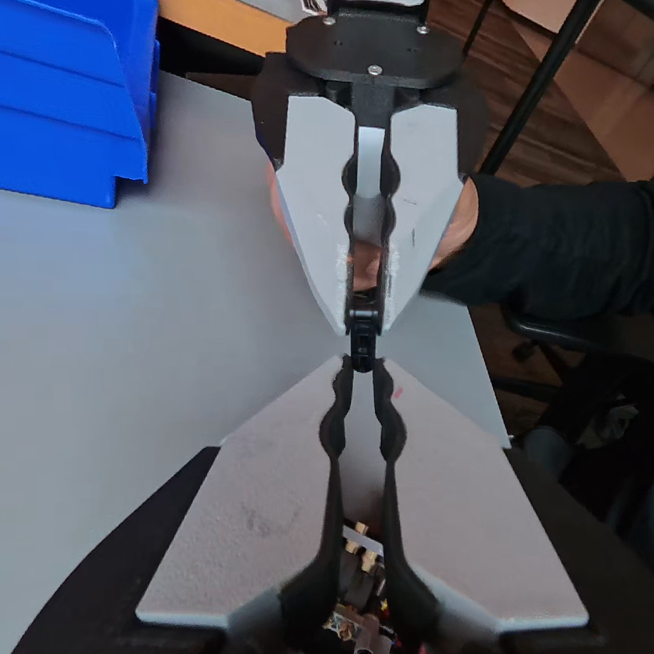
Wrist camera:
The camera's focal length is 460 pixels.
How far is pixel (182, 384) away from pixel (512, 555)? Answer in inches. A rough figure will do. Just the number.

8

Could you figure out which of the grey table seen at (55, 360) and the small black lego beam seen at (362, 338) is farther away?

grey table

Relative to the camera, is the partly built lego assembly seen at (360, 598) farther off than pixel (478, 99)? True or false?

false

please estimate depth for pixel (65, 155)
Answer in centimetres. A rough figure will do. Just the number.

28

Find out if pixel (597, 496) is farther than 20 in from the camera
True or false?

false

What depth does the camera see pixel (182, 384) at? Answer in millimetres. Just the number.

234

